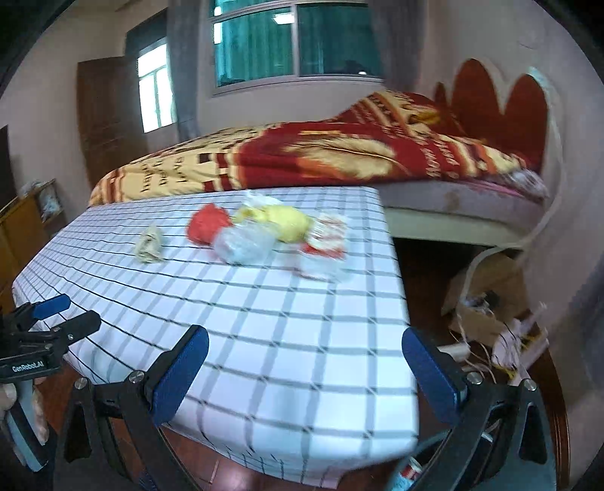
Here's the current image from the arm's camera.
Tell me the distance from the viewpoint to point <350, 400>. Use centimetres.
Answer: 15.8
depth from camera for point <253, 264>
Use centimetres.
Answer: 31.8
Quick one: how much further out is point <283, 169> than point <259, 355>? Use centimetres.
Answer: 37.9
